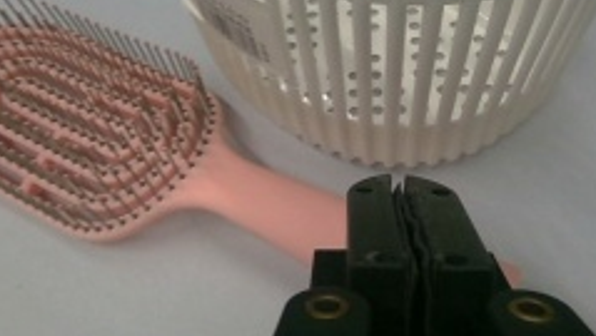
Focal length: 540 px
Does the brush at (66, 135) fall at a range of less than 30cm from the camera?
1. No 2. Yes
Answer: 2
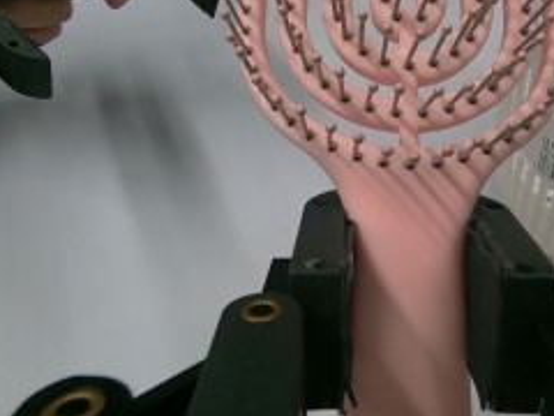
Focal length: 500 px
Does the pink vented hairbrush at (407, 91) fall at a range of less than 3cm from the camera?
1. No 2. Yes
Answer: 1
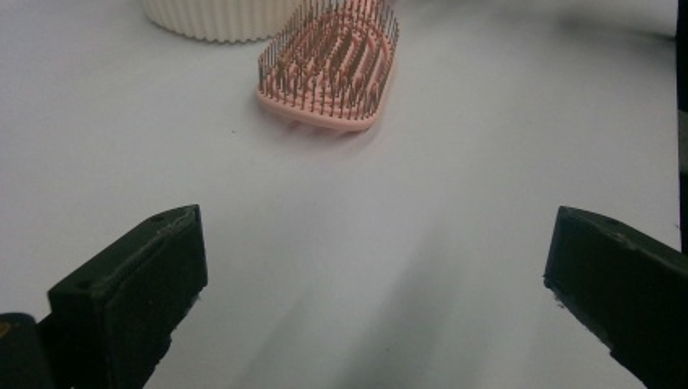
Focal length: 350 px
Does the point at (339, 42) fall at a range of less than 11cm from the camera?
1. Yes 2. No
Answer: 2
